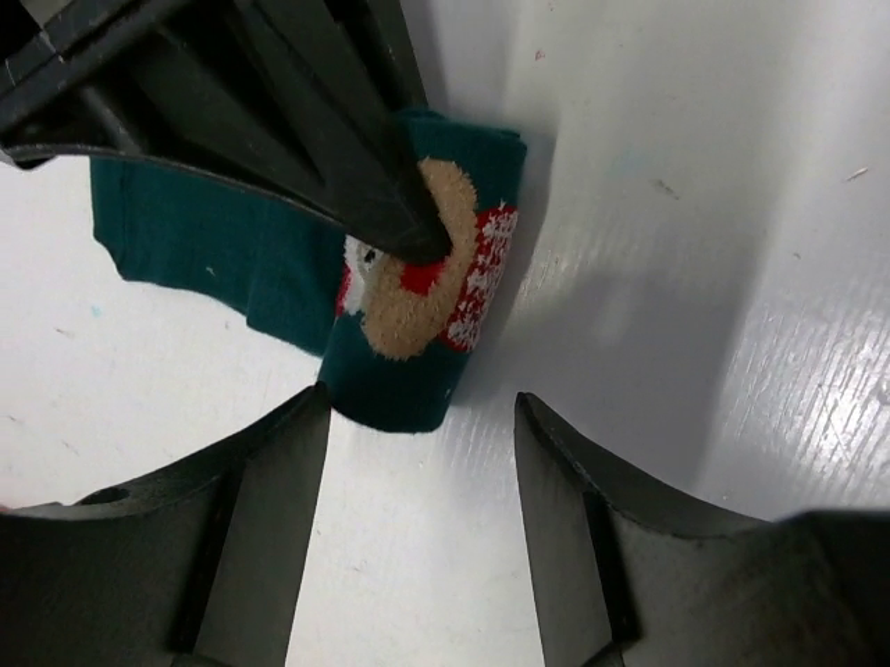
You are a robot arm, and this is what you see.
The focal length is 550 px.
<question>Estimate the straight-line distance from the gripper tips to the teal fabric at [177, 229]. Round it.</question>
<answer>approx 0.13 m</answer>
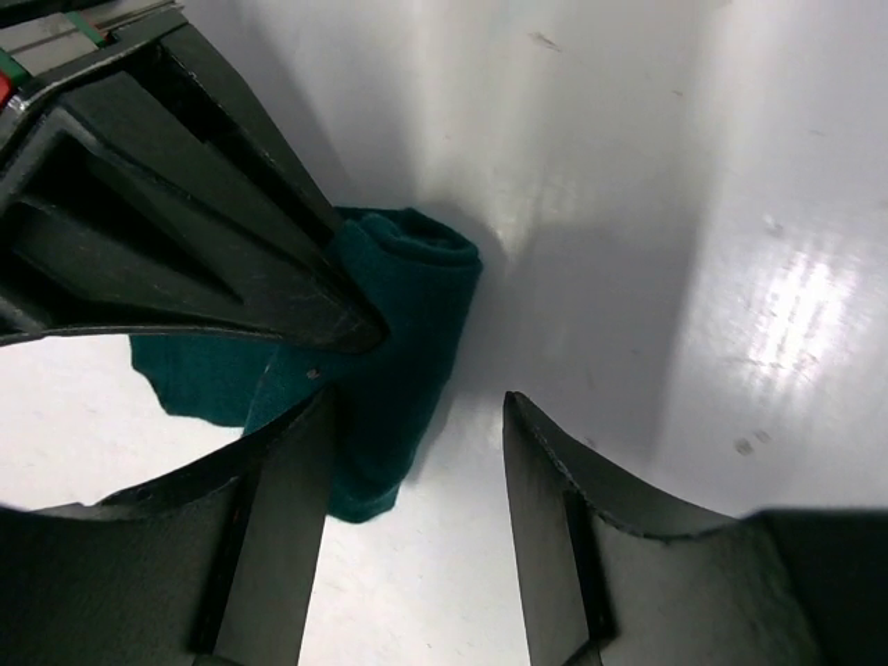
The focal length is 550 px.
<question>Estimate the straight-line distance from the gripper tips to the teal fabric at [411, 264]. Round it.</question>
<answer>approx 0.04 m</answer>
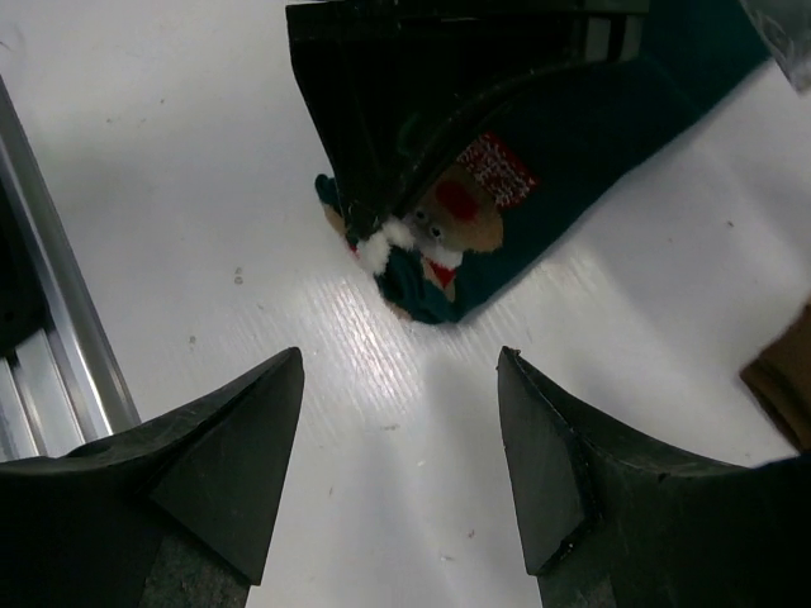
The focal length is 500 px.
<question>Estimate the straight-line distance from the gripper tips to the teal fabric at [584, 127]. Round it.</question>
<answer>approx 0.13 m</answer>
